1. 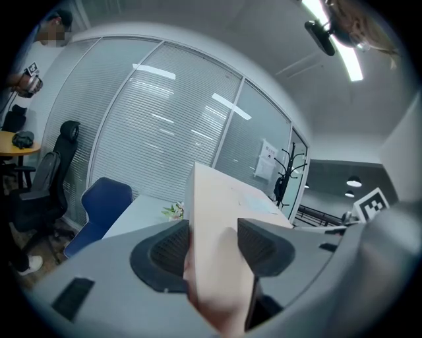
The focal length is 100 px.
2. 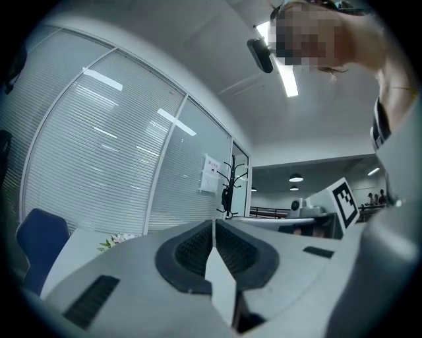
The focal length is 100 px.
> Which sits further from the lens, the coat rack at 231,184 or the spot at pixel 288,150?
The spot at pixel 288,150.
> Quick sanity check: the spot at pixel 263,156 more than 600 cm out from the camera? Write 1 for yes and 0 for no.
0
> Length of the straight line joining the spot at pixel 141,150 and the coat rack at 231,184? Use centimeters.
98.2 cm.
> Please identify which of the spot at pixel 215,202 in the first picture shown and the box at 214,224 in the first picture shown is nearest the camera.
The box at 214,224 in the first picture shown.
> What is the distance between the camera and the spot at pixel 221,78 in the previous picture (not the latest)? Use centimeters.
88.4 cm.
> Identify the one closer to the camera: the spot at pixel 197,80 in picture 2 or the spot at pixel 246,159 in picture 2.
The spot at pixel 197,80 in picture 2.
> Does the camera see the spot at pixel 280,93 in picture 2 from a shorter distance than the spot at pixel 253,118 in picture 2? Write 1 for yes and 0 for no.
1
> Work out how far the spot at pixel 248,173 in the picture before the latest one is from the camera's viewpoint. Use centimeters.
108.4 cm.
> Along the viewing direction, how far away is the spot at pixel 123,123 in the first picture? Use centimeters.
63.0 cm.
